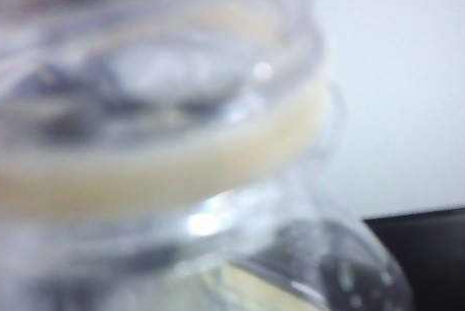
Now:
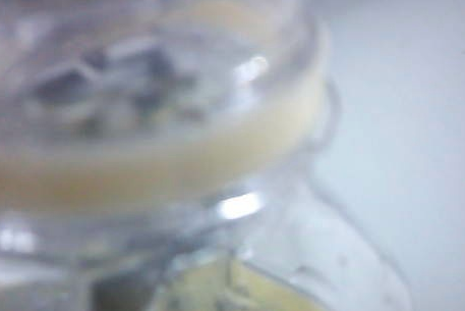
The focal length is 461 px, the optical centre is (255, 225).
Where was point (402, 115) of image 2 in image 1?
out of view
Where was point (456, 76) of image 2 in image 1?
out of view
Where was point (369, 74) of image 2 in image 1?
out of view
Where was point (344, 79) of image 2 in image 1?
out of view
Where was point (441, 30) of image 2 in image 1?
out of view
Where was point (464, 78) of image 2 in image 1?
out of view
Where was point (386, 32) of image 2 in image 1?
out of view
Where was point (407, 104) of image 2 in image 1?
out of view
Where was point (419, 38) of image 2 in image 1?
out of view
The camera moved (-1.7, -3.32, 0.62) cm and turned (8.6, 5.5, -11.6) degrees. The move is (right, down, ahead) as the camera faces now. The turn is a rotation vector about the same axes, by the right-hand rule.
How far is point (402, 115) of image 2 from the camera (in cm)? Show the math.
Same point in image 1: out of view, so can't triangulate
Depth ~ 37.1 cm
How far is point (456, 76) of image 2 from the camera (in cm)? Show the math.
Same point in image 1: out of view, so can't triangulate
Depth ~ 37.6 cm
